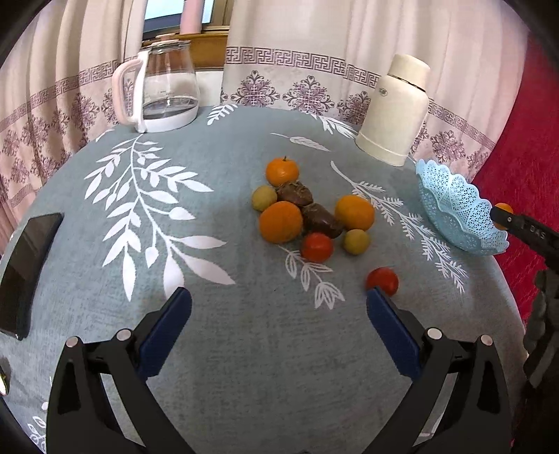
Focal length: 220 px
point (252, 325) z-depth - 14.1 cm
3D distance between point (106, 315) and point (252, 325) - 11.6 cm
closest to lens, point (106, 315) or point (108, 258) - point (106, 315)
point (289, 262) range from camera - 18.7 cm
